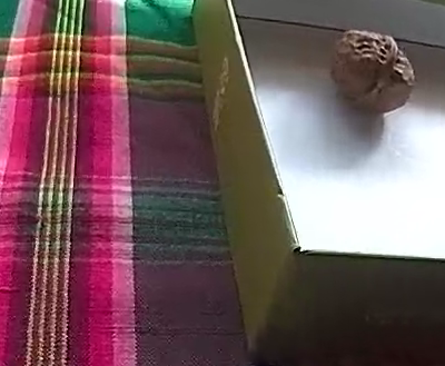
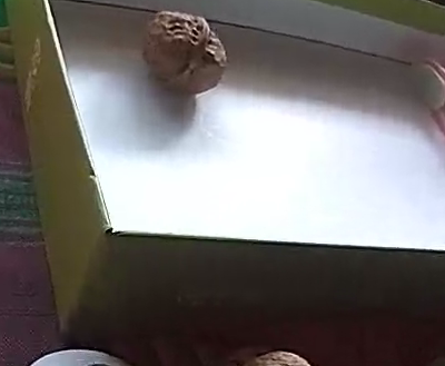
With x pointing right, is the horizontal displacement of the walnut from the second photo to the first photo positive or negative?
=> Positive
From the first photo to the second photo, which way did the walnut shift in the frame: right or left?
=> Left
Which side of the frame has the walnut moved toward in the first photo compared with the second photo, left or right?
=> Right
